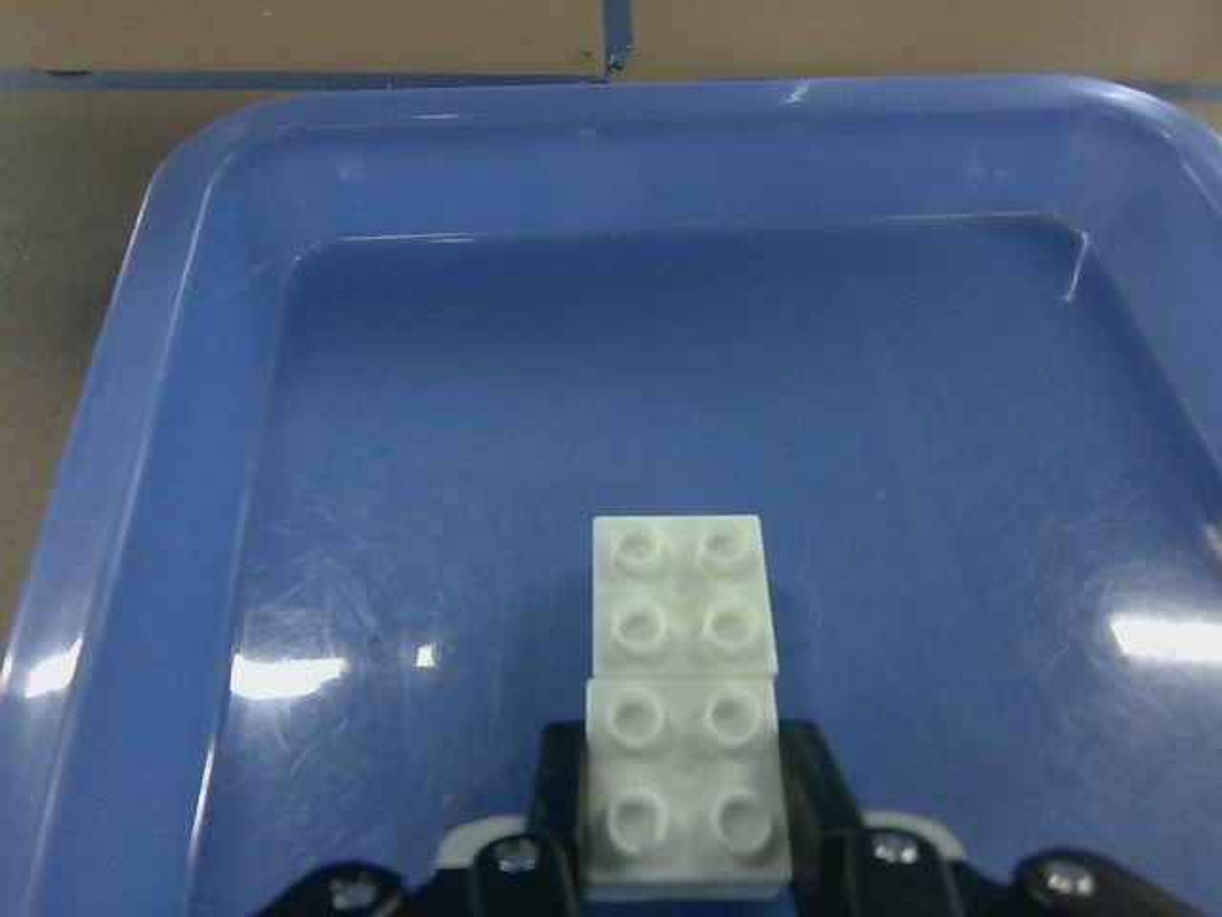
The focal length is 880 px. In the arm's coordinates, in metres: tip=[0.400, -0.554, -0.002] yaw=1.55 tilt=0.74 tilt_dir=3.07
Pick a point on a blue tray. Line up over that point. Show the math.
Blue tray: pixel (902, 319)
Going straight down, the gripper lands at: (682, 784)
Error right in the image ≈ 0.064 m
Error up in the image ≈ 0.115 m
Image right, in the arm's axes = (cos(yaw), sin(yaw)) = (cos(1.55), sin(1.55)) = (0.021, 1.000)
Image up, in the arm's axes = (-sin(yaw), cos(yaw)) = (-1.000, 0.021)
Move = error right · image right + error up · image up = 0.064 · (0.021, 1.000) + 0.115 · (-1.000, 0.021) = (-0.114, 0.066) m
New position = tip + move = (0.400, -0.554) + (-0.114, 0.066) = (0.286, -0.488) m
Distance to move = √((-0.114)² + 0.066²) = 0.132 m
Lined up before moving (within 0.02 m)? 0.132 ≥ 0.02, so no
